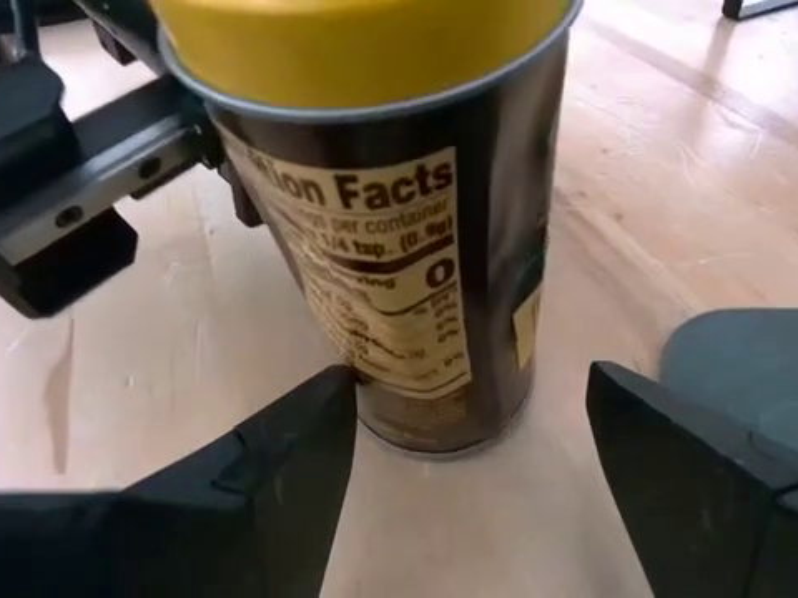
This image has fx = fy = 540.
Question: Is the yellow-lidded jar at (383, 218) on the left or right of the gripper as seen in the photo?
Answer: left

